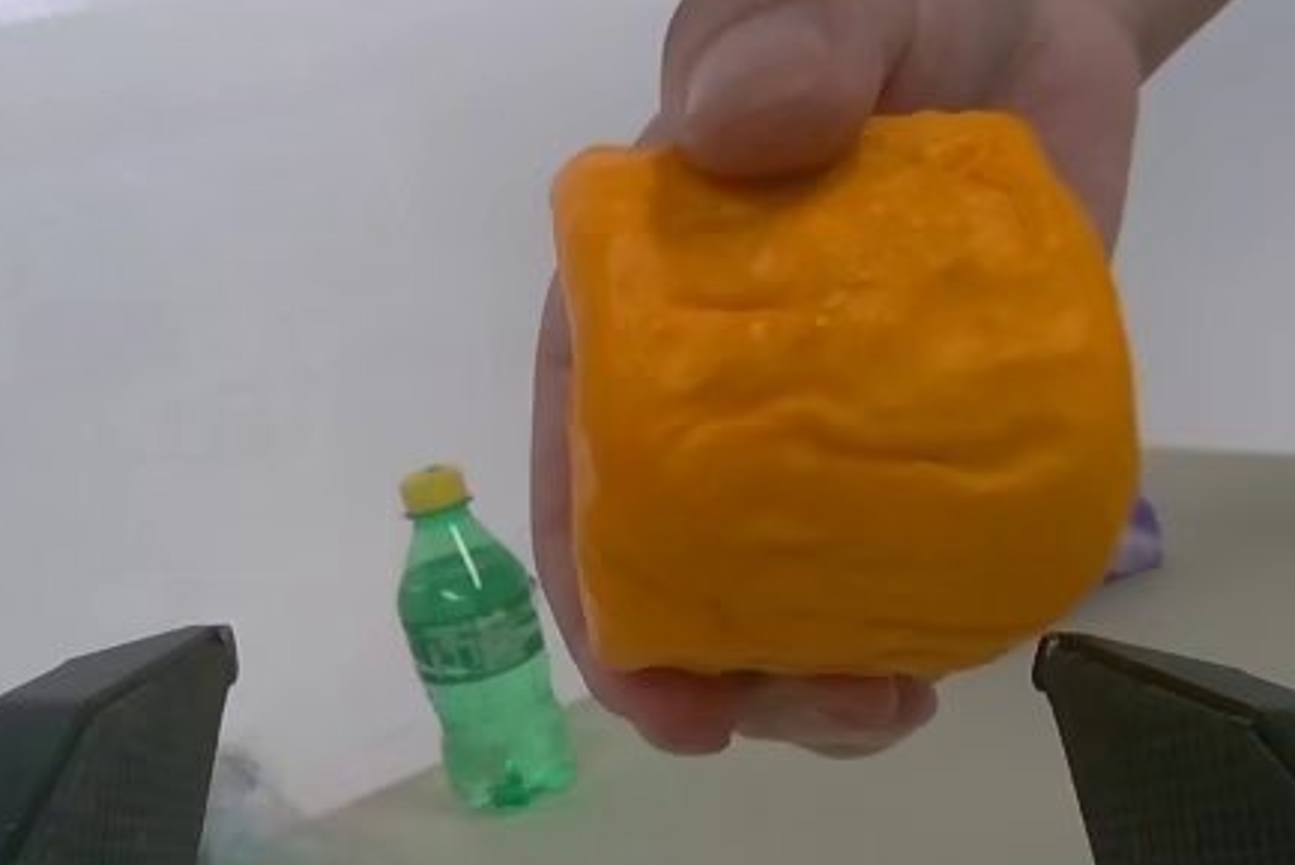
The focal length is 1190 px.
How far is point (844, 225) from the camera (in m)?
0.109
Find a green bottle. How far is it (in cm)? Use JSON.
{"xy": [465, 597], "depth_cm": 54.5}
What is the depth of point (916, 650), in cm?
11.9
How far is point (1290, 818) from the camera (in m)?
0.072
